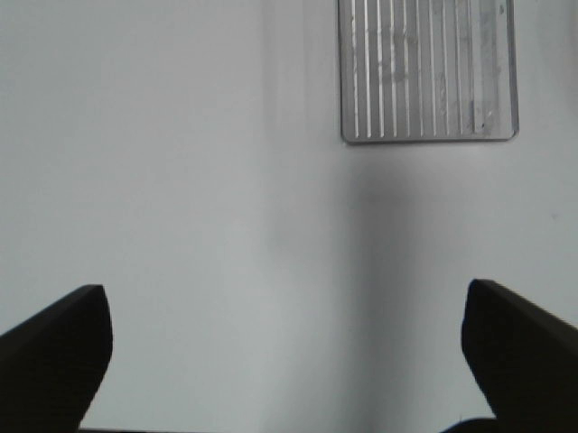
<question>Report the depth value at the spot at (568, 378). Answer in a sentence.</question>
<answer>The estimated depth of the spot at (568, 378) from the camera is 8.1 cm.</answer>
<question>Give me the range from the camera to the spot at (268, 22). Answer in a sentence.</question>
<answer>From where the picture was taken, the spot at (268, 22) is about 39.8 cm away.</answer>
<question>How far into the scene is the spot at (437, 105), counting from the camera? Answer in a sentence.</question>
<answer>The estimated depth of the spot at (437, 105) from the camera is 38.6 cm.</answer>
<question>Could you tell me how far apart the spot at (339, 100) and the spot at (484, 253) really are? Answer in a sentence.</question>
<answer>The distance of the spot at (339, 100) from the spot at (484, 253) is about 17.9 cm.</answer>
<question>Depth to the spot at (500, 189), please. Answer in a sentence.</question>
<answer>The distance between the lens and the spot at (500, 189) is 37.9 cm.</answer>
